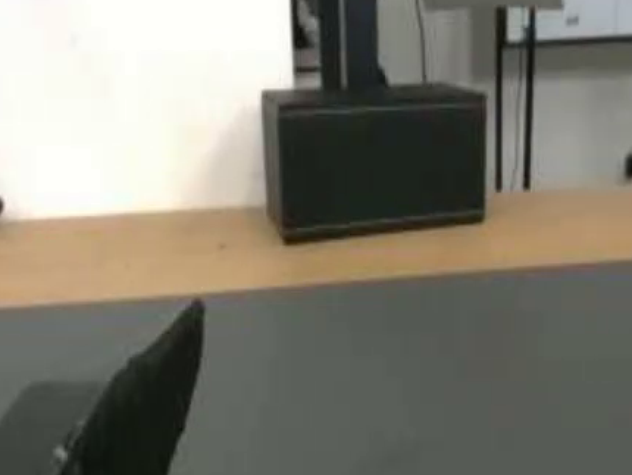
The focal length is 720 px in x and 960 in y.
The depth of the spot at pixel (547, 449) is 0.340 m.
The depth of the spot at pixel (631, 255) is 0.592 m.
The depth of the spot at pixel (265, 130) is 0.720 m.
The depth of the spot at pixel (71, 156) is 0.805 m.
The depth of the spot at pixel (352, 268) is 0.604 m.
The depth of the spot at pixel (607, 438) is 0.343 m.
